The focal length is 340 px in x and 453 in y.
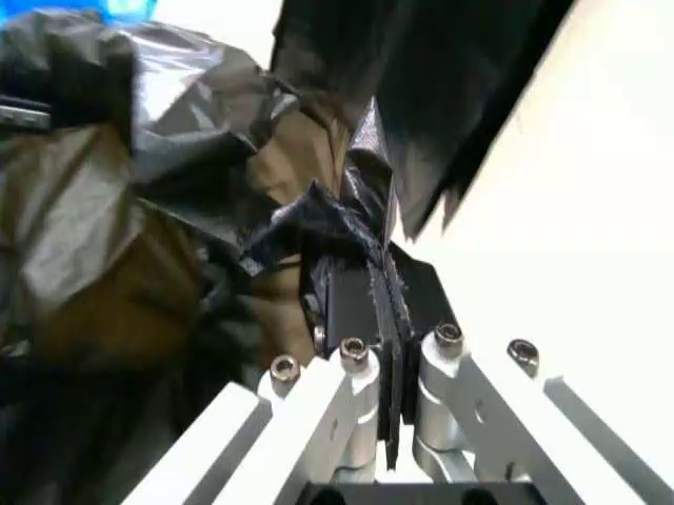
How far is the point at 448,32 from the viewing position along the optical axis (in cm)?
26.1

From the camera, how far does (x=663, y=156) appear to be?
0.851 feet

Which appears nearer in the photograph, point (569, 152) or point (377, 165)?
point (377, 165)

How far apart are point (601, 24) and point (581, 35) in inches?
0.50

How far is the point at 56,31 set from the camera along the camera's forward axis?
0.19m

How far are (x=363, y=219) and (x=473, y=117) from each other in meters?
0.15

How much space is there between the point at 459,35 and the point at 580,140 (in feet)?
0.43

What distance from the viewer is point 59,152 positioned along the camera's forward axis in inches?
8.27

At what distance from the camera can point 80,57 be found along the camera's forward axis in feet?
0.65

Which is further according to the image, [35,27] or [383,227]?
[35,27]

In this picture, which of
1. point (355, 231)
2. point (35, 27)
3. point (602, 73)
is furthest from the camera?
point (602, 73)

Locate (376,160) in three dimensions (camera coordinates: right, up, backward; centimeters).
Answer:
(1.8, 2.9, -13.8)

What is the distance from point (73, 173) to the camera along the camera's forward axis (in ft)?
0.69

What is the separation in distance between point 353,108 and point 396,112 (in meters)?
0.07

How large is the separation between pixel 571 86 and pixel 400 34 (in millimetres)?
148

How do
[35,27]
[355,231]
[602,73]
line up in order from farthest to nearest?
[602,73]
[35,27]
[355,231]

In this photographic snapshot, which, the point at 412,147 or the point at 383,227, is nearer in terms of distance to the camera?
the point at 383,227

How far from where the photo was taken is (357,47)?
1.127ft

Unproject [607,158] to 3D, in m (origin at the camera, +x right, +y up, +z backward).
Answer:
(0.227, 0.060, -0.280)

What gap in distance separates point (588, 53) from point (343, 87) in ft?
0.71

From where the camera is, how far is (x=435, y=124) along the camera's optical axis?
274mm

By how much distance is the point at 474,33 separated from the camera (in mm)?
240

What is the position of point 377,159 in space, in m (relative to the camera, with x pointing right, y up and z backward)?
(0.018, 0.029, -0.138)
